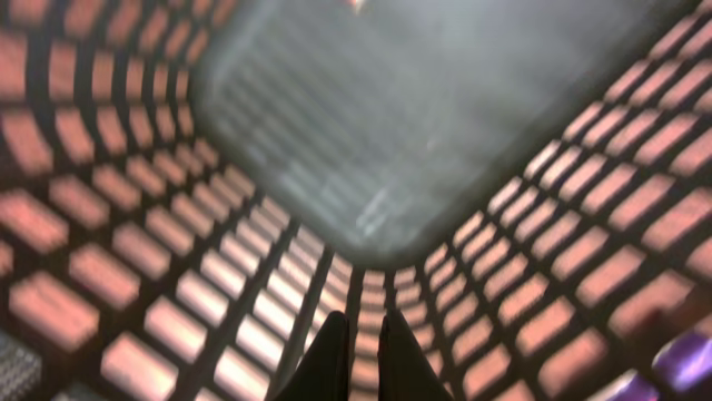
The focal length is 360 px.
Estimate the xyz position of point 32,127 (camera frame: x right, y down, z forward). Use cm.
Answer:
(-14.7, -3.3, 16.2)

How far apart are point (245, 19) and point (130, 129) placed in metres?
0.111

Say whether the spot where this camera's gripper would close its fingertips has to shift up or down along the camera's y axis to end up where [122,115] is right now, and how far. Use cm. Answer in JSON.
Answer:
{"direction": "up", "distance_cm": 8.4}

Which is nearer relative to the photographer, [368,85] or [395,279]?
[368,85]

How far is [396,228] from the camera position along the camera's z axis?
0.302 m

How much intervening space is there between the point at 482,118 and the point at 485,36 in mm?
59

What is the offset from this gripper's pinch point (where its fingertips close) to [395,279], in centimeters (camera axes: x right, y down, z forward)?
(3.2, 3.0, 20.3)

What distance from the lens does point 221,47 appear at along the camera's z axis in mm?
259

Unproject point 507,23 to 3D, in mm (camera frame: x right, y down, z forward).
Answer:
(108, -128, 258)

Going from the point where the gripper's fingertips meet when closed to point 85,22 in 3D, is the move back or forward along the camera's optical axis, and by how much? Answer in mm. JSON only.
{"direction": "forward", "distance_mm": 66}

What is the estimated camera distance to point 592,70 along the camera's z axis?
10.25 inches

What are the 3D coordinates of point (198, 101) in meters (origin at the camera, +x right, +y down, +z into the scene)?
(-0.122, -0.076, 0.275)

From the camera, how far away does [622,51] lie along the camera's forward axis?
0.254m

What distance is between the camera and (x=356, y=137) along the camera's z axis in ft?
0.939

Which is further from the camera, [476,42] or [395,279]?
[395,279]

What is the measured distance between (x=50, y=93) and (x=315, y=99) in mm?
160

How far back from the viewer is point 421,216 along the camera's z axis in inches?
11.73

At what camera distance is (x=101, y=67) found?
18.5 cm

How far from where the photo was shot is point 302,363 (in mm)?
68

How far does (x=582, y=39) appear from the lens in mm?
257

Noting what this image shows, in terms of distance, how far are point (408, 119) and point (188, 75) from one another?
16.3 cm

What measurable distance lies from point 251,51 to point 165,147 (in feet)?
0.318

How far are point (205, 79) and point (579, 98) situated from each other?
10.91 inches

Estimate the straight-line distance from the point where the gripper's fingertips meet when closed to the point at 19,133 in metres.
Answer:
0.171
